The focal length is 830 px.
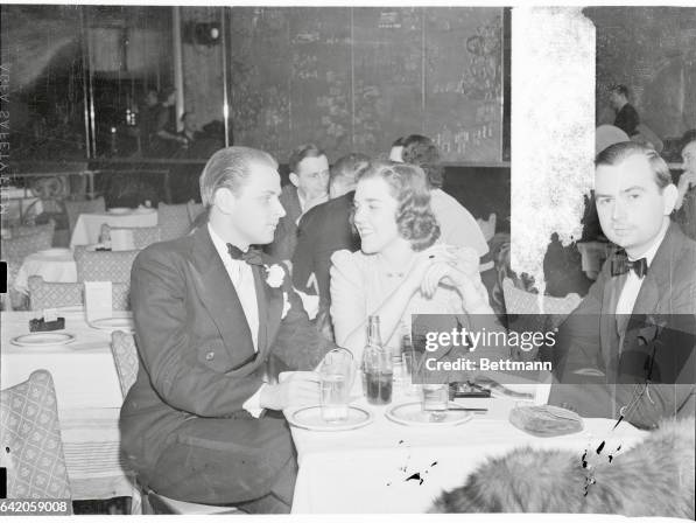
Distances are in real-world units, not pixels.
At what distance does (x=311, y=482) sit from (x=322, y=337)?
86 cm

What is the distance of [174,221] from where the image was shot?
9.46 feet

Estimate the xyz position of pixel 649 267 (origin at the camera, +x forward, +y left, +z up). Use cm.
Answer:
(304, -110, -2)

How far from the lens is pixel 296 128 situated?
118 inches

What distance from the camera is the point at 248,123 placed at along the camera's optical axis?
3.00 metres

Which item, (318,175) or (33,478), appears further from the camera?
(318,175)

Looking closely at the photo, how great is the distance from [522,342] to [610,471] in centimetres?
57

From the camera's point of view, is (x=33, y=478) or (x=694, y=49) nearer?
(x=33, y=478)

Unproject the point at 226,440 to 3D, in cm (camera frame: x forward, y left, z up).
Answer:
(282, 41, -61)

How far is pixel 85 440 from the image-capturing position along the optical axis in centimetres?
304

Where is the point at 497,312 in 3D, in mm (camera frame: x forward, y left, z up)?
(3071, -550, -187)

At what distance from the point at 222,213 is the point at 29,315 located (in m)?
0.97

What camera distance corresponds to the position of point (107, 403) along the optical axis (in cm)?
307

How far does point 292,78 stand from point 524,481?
5.20ft

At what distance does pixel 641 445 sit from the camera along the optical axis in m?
2.73

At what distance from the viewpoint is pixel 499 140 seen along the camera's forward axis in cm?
304

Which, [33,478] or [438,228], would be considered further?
[438,228]

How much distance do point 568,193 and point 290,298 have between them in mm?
1081

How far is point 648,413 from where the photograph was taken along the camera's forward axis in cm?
303

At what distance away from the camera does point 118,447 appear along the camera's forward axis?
3.00 meters

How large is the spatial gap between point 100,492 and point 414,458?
1.34m
